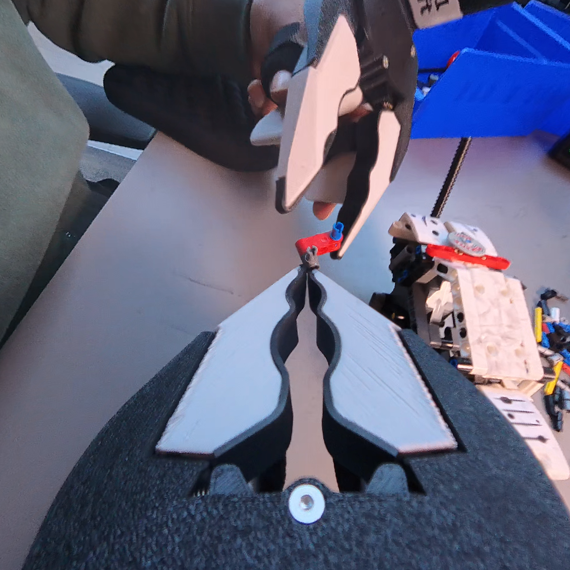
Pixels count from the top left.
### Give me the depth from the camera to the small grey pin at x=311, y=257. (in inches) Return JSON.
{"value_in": 5.8}

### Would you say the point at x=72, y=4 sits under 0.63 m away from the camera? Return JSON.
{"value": true}

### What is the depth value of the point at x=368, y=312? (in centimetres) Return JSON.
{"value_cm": 10.2}

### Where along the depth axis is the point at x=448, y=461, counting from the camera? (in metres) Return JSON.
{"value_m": 0.057}

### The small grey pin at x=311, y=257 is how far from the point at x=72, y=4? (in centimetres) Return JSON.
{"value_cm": 30.3}

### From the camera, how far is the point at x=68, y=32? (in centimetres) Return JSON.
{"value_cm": 29.3}

